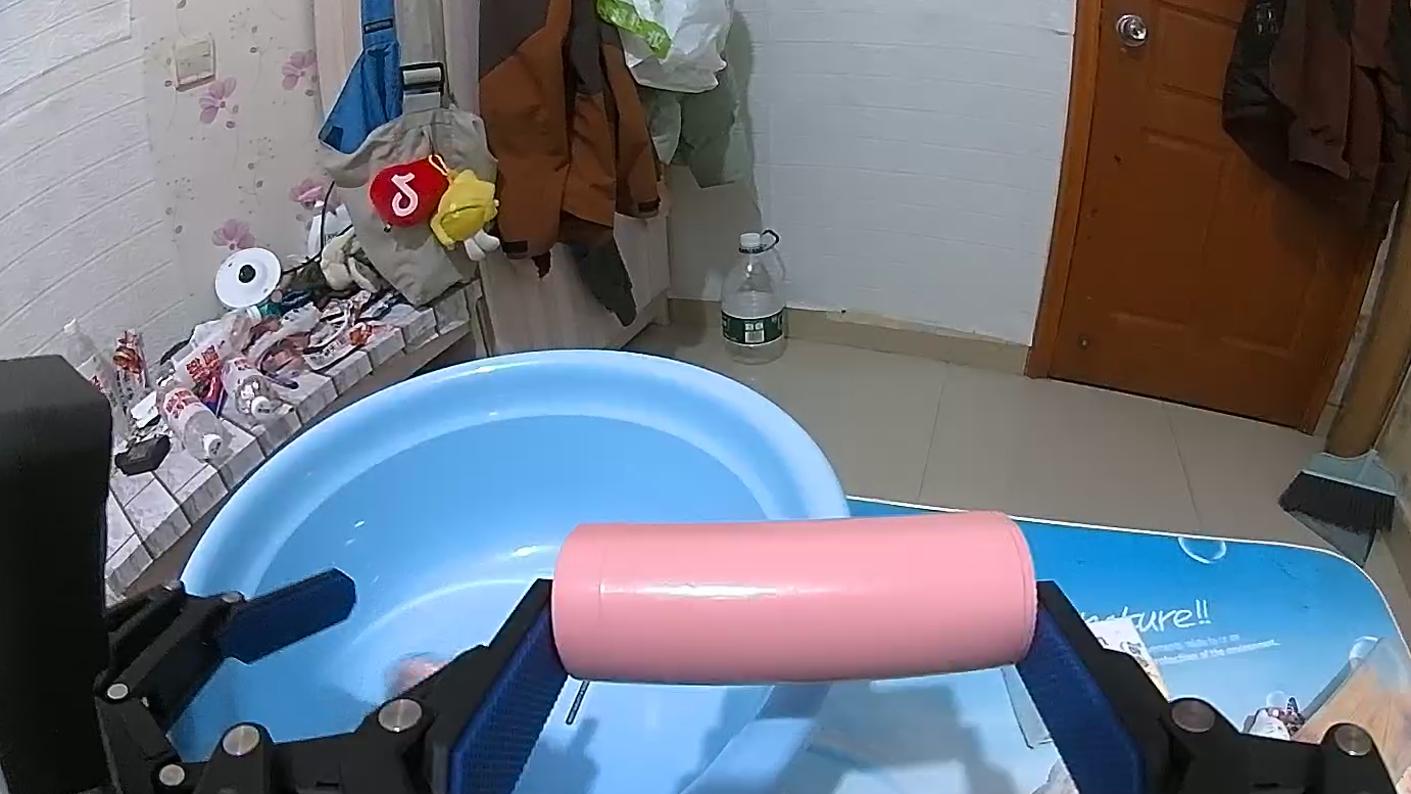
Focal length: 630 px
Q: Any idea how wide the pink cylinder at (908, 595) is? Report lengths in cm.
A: That'd be about 2.9 cm.
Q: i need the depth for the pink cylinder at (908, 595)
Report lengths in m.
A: Depth: 0.101 m.
